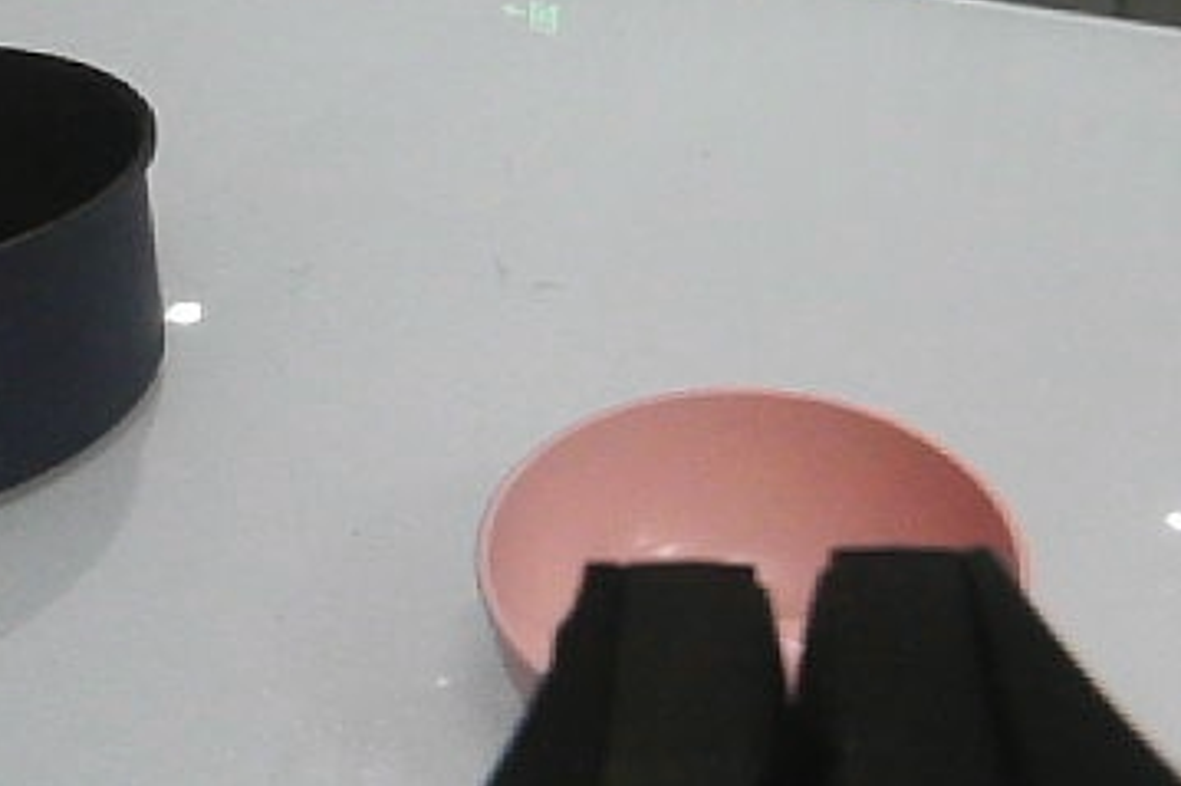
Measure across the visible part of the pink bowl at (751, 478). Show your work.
Physical span ≈ 13.4 cm
Edges: (481, 550), (1006, 511)
Span in the image = √((1006 − 481)² + (550 − 511)²) = 526 px
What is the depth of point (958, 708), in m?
0.098
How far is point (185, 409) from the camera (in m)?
0.534
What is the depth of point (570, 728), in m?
0.095
